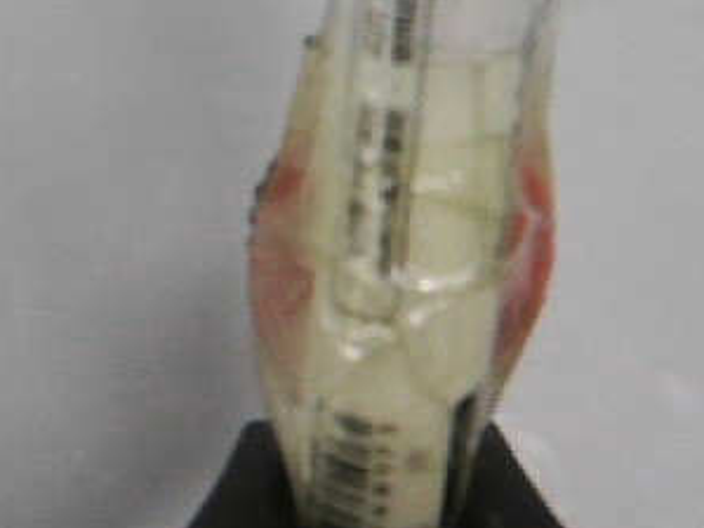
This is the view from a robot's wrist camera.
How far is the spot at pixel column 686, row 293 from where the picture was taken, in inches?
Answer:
7.9
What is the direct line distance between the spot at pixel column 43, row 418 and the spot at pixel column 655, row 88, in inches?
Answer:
4.1
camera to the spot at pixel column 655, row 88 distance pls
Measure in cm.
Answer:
18.1
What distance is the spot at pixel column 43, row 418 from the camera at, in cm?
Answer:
16.7
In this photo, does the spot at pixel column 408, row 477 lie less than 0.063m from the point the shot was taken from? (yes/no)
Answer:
No
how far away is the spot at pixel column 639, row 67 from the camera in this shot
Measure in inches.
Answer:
7.0
